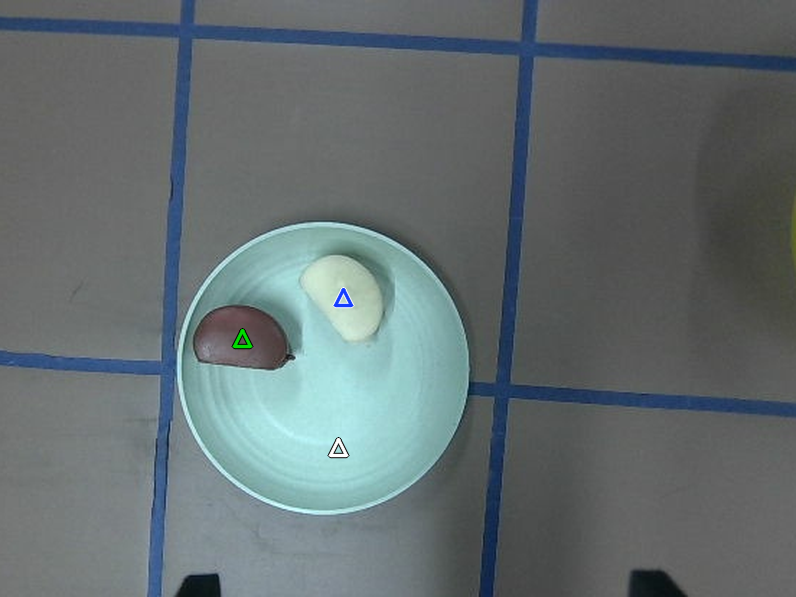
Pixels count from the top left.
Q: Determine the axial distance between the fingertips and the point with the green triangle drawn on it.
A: approximately 29.0 cm
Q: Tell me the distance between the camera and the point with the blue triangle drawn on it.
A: approximately 44.2 cm
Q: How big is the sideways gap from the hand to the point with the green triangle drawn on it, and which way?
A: left 9.7 cm
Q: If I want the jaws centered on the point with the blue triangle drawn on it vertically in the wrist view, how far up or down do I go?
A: up 6.1 cm
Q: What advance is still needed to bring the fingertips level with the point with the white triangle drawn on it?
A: approximately 31.6 cm
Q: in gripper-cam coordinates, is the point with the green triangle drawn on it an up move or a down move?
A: up
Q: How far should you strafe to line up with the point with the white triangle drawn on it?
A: left 3.5 cm
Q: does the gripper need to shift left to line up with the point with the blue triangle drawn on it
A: yes
